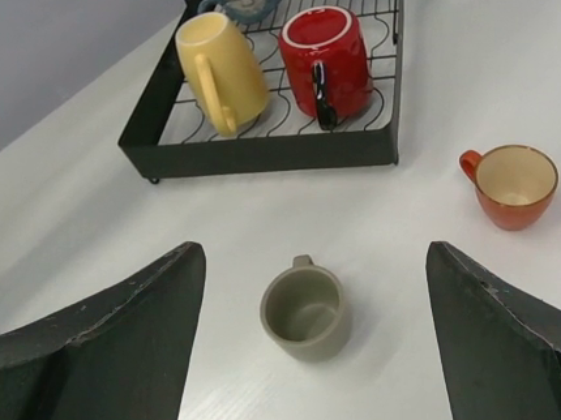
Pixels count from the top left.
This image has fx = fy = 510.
- From fingertips to the red mug at x=320, y=42, what's the distance?
- Roughly 37.4 cm.
